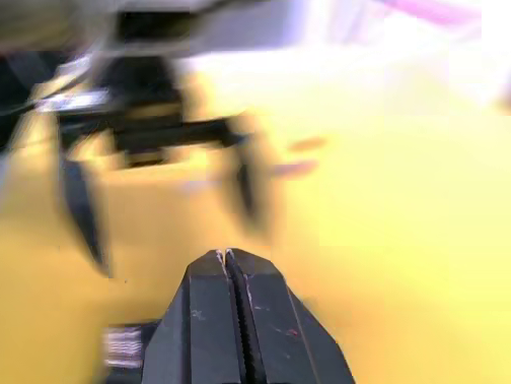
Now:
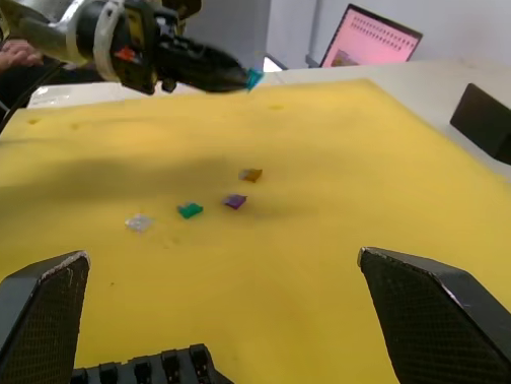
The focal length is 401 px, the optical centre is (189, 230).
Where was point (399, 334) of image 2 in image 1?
on the gripper
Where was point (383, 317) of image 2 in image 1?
on the gripper
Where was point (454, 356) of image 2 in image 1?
on the gripper
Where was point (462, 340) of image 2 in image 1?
on the gripper
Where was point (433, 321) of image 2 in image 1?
on the gripper
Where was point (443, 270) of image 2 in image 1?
on the gripper
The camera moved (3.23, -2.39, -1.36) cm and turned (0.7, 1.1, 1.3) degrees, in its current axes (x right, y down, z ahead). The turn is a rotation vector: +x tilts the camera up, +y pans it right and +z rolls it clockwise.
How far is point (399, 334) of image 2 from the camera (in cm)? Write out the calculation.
Same point in image 1: it moves with the camera, so can't triangulate
Depth: about 8.6 cm
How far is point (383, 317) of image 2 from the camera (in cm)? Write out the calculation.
Same point in image 1: it moves with the camera, so can't triangulate
Depth: about 9.4 cm
